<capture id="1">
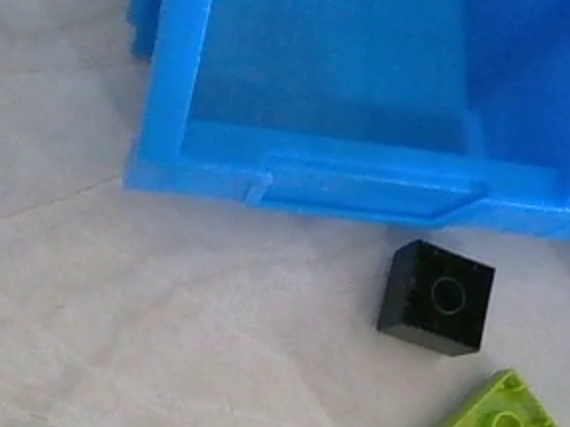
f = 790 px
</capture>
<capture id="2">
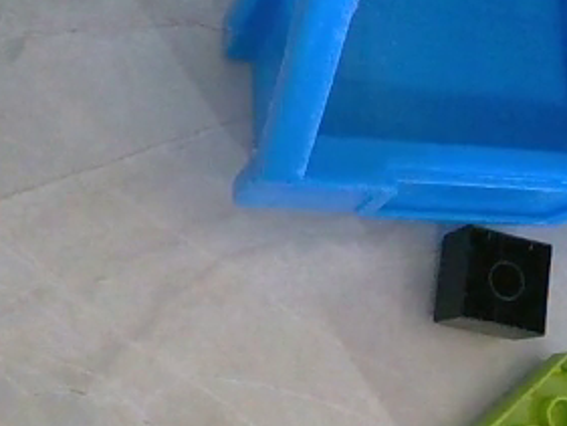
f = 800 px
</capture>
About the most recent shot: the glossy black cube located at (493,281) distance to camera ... 267 mm
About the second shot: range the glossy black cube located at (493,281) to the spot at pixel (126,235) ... 123 mm
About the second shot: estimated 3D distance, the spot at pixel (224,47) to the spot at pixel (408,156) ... 85 mm
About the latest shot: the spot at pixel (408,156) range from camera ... 232 mm
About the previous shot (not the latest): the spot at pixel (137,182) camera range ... 247 mm
